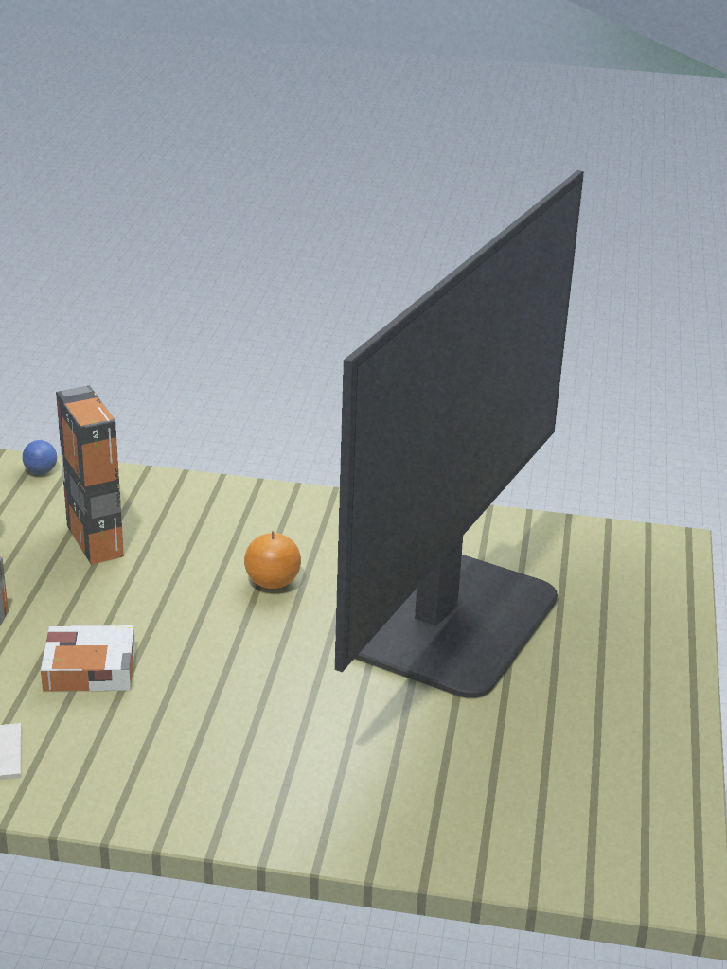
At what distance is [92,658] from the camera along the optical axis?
1.513 metres

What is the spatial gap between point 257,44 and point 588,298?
247.5 centimetres

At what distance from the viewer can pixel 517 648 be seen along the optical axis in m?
1.578

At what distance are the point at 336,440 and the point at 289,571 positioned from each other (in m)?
1.723

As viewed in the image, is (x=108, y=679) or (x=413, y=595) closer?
(x=108, y=679)

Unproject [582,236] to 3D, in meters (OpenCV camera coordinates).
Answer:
(0.631, -0.715, 4.396)

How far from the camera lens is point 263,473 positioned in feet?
10.586

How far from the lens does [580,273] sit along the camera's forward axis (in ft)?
13.687

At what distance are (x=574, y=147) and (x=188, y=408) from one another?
2.145 metres

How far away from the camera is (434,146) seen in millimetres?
5008

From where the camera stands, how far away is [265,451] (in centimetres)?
330.4

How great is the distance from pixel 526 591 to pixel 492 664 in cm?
13.7

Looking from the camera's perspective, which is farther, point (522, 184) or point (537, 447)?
point (522, 184)

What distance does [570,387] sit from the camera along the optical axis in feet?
11.817

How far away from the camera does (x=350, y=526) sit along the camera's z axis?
4.270ft

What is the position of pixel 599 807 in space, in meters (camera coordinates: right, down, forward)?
(0.216, 0.296, 1.396)

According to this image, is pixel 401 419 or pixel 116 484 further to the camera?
pixel 116 484
